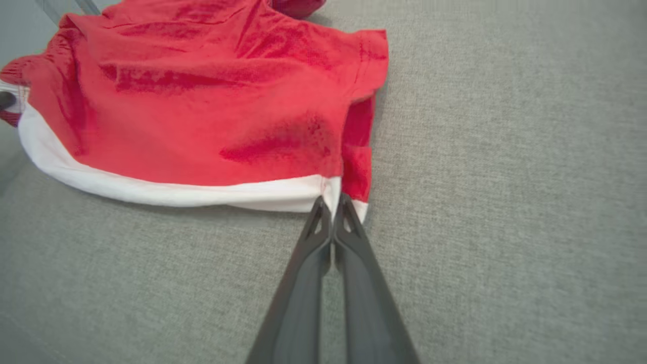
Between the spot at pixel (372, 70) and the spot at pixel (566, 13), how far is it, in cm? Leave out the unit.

17.3

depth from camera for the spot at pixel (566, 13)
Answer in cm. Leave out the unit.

18.1

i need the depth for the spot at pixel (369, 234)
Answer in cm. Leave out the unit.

11.5

